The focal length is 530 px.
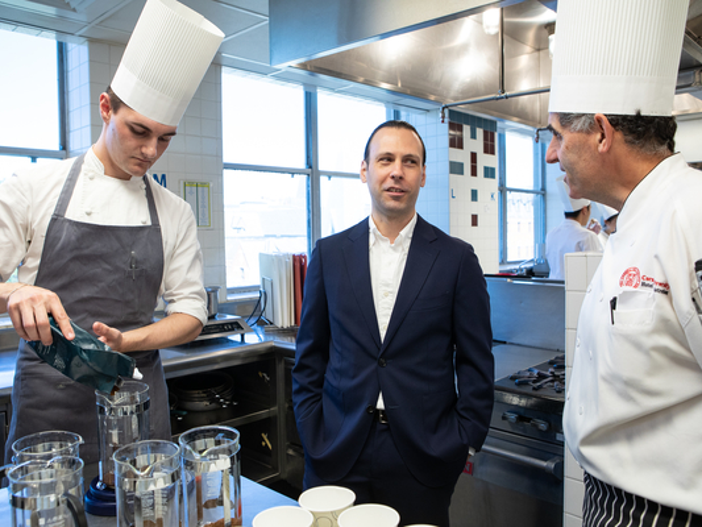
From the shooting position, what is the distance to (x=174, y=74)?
1543 mm

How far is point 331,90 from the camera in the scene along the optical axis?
14.2ft

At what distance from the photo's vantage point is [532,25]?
7.39ft

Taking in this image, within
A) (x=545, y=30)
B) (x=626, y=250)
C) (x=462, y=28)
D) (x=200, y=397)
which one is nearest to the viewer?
(x=626, y=250)

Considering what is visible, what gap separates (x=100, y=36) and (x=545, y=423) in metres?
3.05

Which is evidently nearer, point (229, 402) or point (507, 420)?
point (507, 420)

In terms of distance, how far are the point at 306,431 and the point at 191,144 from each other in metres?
2.47

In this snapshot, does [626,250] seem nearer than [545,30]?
Yes

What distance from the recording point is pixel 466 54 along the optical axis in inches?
80.9

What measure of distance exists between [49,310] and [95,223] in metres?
0.54

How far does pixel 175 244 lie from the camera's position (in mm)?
1659

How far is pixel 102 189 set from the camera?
1.54m

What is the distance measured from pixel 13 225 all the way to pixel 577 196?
4.71 feet

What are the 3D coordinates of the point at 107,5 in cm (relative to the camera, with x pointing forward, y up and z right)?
(260, 127, -120)

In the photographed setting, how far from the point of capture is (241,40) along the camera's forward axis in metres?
3.25

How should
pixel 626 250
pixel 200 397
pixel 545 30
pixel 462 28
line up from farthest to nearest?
pixel 200 397
pixel 545 30
pixel 462 28
pixel 626 250

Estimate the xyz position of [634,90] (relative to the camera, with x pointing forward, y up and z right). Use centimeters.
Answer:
(116, 38, 62)

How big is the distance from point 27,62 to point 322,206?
8.18 feet

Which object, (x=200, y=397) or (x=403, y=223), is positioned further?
(x=200, y=397)

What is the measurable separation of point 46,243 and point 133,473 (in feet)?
3.13

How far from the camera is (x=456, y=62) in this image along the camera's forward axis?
2.06 metres

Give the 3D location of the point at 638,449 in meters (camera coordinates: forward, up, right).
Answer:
(1.05, -0.37, 0.56)

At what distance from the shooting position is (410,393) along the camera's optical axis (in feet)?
5.02
